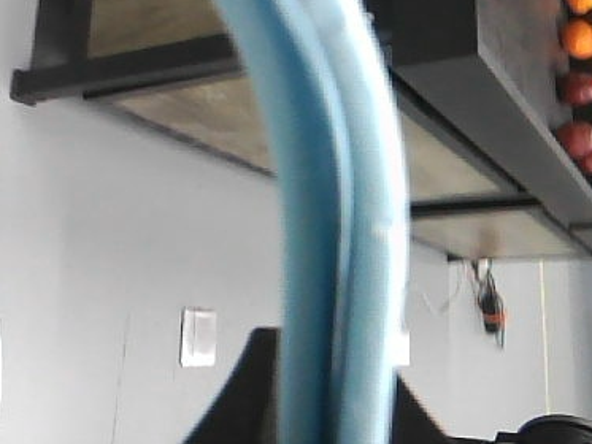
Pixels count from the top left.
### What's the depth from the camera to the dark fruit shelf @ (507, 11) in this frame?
Roughly 129.1 centimeters from the viewpoint.

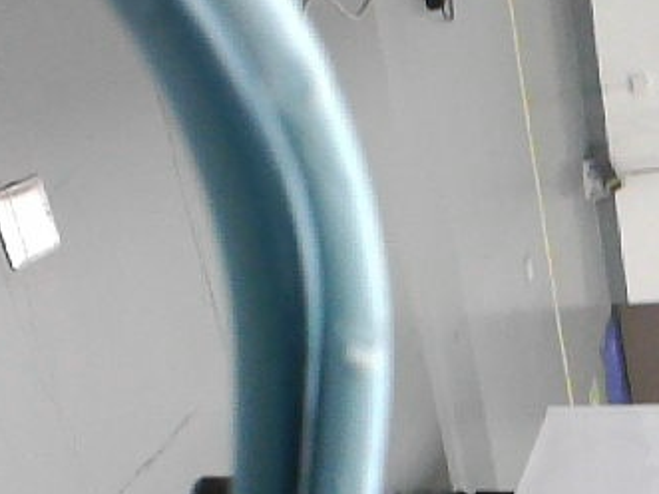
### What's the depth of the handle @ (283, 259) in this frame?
Roughly 8.0 centimeters from the viewpoint.

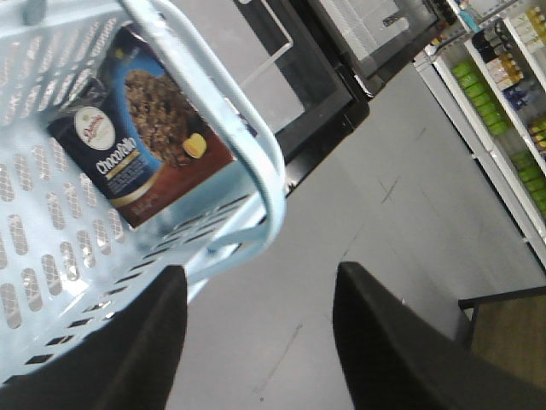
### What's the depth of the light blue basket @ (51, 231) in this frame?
Roughly 37.2 centimeters from the viewpoint.

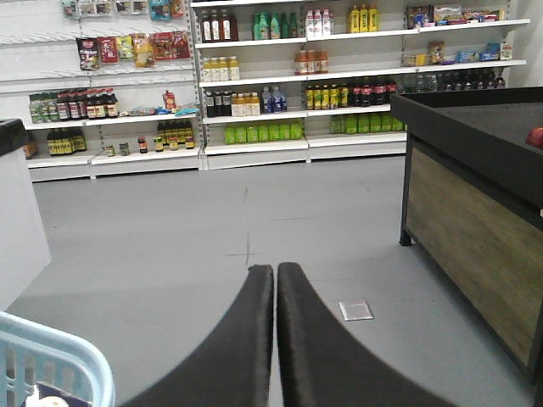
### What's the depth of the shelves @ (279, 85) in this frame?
Roughly 374.2 centimeters from the viewpoint.

